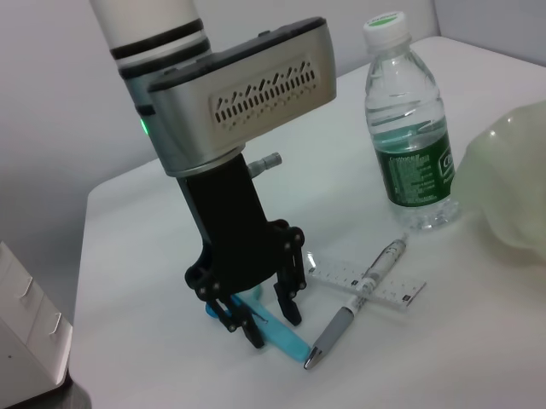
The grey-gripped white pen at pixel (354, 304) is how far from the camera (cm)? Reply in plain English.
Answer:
The distance from the camera to the grey-gripped white pen at pixel (354, 304) is 39.0 cm.
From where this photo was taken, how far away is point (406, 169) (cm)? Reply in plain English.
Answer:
The depth of point (406, 169) is 41.2 cm.
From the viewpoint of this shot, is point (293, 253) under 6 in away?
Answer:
Nope.
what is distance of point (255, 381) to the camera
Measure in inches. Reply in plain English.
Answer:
In camera coordinates, point (255, 381) has a depth of 14.7 in.
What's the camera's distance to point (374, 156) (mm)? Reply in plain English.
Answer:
Measured from the camera, point (374, 156) is 584 mm away.
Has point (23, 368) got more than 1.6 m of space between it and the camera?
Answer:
Nope.
